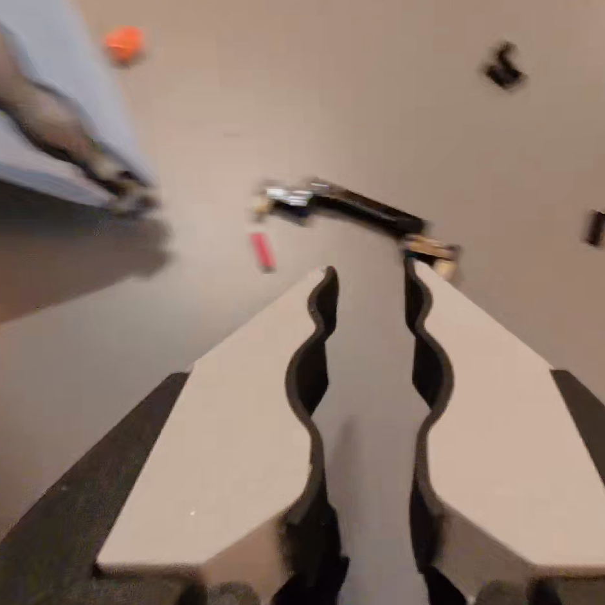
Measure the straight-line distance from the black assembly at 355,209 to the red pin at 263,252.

About 42 mm.

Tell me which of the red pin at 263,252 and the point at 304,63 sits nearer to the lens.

The closer one is the red pin at 263,252.

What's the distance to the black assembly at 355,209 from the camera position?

I'd say 215 mm.

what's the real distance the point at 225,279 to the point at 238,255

Roughly 12 mm.

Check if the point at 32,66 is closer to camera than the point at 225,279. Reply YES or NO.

YES

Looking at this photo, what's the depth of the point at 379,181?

Looks like 229 mm.

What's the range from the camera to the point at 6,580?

I'd say 66 mm.

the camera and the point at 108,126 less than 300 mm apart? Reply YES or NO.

YES

